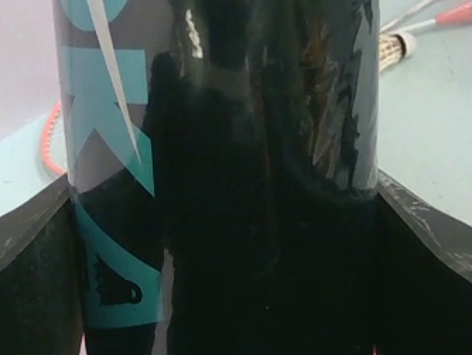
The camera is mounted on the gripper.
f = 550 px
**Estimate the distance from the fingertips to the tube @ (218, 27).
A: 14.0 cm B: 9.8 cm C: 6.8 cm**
C

